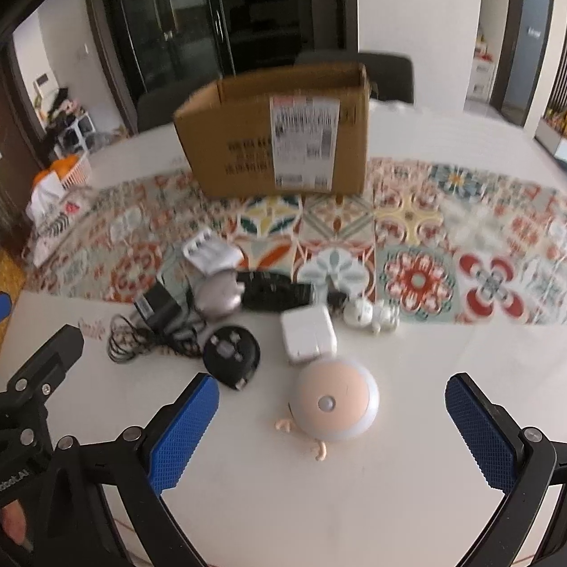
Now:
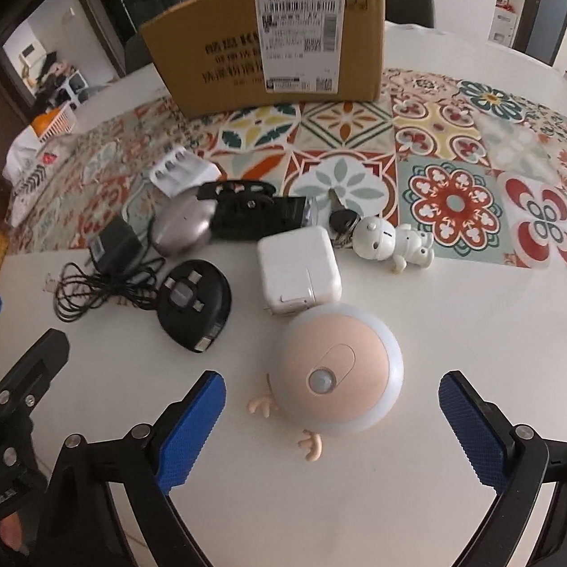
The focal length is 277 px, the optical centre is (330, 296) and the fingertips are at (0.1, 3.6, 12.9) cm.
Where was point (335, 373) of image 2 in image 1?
[335, 398]
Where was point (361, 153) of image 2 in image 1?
[350, 243]
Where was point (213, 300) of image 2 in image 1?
[249, 353]
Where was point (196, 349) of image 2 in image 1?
[236, 387]
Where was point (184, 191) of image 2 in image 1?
[219, 271]
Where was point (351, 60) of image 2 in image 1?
[342, 164]
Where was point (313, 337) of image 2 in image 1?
[320, 376]
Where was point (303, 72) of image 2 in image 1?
[305, 172]
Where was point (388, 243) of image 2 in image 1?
[367, 315]
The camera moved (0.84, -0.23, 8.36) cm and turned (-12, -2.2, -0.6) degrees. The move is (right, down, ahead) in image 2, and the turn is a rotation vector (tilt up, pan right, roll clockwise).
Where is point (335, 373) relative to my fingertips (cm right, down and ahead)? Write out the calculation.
Same point in image 1: (335, 398)
Lens distortion: too large to triangulate
Depth by eye ≈ 12.8 cm
Right of the camera = (x − centre x) × depth / focal length = (335 − 330) × 12.8 / 277 = 0.2 cm
Down from the camera = (y − centre y) × depth / focal length = (373 − 296) × 12.8 / 277 = 3.6 cm
From the fingertips = (right, down, depth) − fingertips = (0.2, 3.6, 12.8) − (0.1, 3.6, 12.9) = (0.1, 0.0, -0.1) cm
Is that point where the fingertips would close? yes
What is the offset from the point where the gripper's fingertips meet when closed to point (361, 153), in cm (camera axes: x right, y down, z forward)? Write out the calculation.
Same point in image 1: (350, 243)
Lens distortion: too large to triangulate
Depth by eye ≈ 21.5 cm
Right of the camera ≈ 2.7 cm
Down from the camera ≈ -12.3 cm
From the fingertips = (right, down, depth) − fingertips = (2.7, -12.3, 21.5) − (0.1, 3.6, 12.9) = (2.6, -15.9, 8.6) cm
Is that point where the fingertips would close? no
